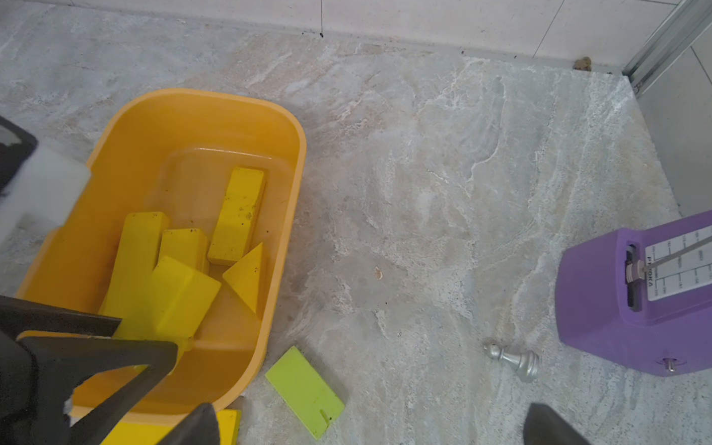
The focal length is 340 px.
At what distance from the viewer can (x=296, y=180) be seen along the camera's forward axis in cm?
27.9

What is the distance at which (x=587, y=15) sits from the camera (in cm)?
43.2

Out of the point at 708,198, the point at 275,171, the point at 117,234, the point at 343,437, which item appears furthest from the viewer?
the point at 708,198

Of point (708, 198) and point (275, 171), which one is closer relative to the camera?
point (275, 171)

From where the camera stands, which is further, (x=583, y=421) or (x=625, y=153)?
(x=625, y=153)

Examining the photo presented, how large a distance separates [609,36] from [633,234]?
32.7cm

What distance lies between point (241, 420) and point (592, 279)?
306 mm

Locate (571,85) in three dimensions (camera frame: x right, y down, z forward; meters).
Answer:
(0.290, -0.171, 0.440)

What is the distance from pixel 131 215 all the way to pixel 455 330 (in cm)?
29.5

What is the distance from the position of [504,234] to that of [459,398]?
0.155 metres

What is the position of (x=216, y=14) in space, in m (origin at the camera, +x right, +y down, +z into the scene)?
(-0.190, -0.265, 0.475)

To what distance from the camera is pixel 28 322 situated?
189 millimetres

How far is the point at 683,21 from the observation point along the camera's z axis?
41.0cm

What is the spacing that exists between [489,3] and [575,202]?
262mm

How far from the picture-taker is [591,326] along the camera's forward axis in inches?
10.60

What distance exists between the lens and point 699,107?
406 mm

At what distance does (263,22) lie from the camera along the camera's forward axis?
478 millimetres

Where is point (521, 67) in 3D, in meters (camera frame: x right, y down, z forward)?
(0.225, -0.195, 0.448)

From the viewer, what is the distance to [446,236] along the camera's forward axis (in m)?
0.338

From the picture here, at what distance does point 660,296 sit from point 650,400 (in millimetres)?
111

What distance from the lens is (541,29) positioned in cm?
45.3

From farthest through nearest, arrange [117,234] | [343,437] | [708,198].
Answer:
[708,198], [117,234], [343,437]

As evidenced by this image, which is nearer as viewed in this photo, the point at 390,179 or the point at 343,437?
the point at 343,437
